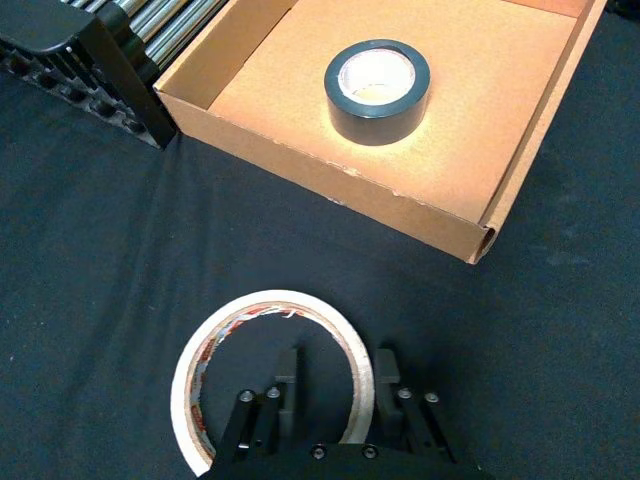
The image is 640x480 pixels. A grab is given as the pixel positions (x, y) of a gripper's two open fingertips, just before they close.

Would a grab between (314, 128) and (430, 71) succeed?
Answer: Yes

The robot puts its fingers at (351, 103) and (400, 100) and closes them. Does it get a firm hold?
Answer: No

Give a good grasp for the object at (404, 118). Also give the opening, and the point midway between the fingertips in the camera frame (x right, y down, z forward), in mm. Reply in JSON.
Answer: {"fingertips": [[310, 105], [443, 99]], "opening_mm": 81, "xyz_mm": [32, -88, 240]}

